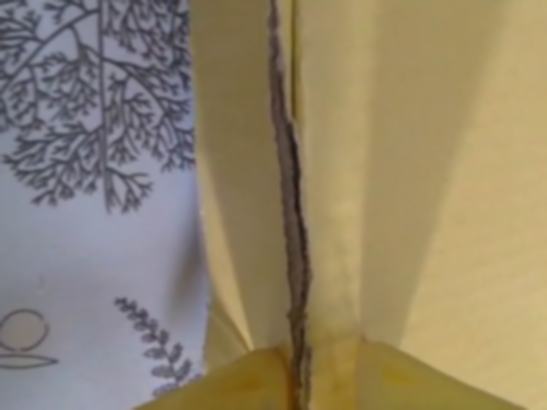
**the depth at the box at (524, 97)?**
4.0 in

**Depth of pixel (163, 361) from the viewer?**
4.6 in

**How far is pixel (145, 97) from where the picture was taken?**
4.1 in

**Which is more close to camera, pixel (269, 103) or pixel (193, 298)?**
pixel (269, 103)

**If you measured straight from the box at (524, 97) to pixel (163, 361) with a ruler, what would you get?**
3.2 in

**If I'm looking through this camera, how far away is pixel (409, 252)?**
3.7 in

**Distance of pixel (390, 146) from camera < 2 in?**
no

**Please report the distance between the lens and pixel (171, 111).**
4.2 in

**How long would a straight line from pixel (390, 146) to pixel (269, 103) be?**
0.8 in

